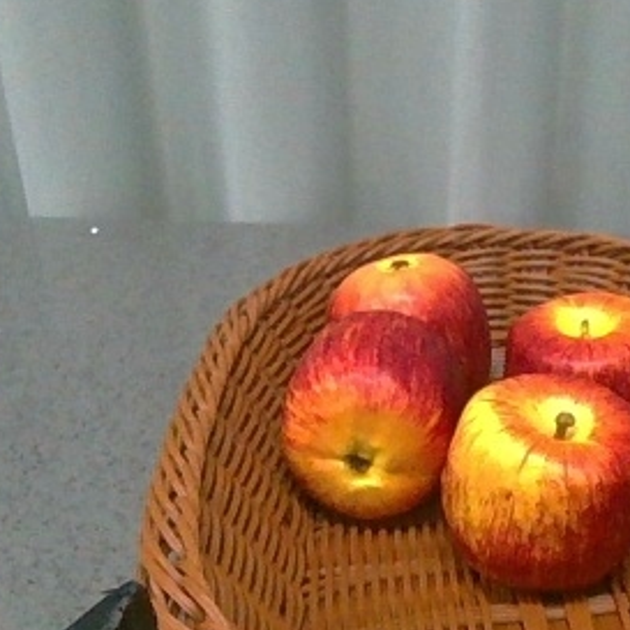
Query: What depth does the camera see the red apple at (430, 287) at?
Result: 37.3 centimeters
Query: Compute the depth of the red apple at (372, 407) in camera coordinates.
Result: 31.1 centimeters
